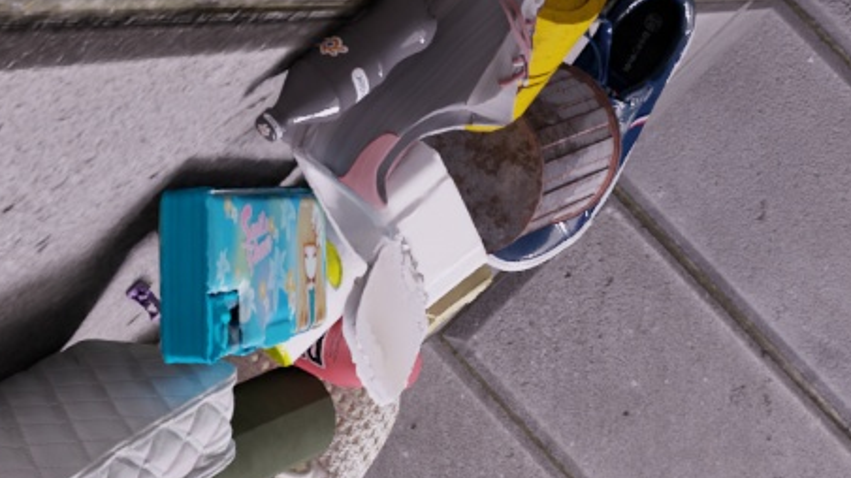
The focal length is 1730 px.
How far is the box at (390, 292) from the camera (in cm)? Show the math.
Edges: (313, 155), (380, 404)
True size ≈ 15.2 cm
Size in pixels = sqrt((380 - 313)^2 + (404 - 155)^2) = 258 px
Distance from the camera = focal length * true size / size in pixels = 1730 * 15.2 / 258 = 101.9 cm
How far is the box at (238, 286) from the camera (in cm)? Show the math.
Edges: (157, 279), (341, 279)
True size ≈ 10.6 cm
Size in pixels = 341 - 157 = 184 px
Distance from the camera = focal length * true size / size in pixels = 1730 * 10.6 / 184 = 99.7 cm
